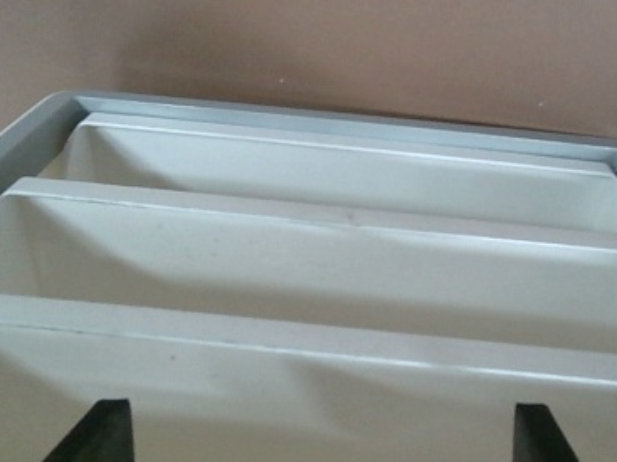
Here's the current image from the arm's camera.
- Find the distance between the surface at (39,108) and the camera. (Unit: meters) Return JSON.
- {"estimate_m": 0.302}
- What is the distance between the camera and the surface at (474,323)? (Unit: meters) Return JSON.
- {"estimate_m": 0.257}
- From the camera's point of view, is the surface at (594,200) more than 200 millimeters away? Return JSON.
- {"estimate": true}
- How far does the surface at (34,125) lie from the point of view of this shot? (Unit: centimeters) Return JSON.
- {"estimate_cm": 28.8}
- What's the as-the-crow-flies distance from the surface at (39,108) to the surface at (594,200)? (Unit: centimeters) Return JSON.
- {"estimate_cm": 25.7}
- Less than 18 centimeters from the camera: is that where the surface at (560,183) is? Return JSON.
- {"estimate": false}
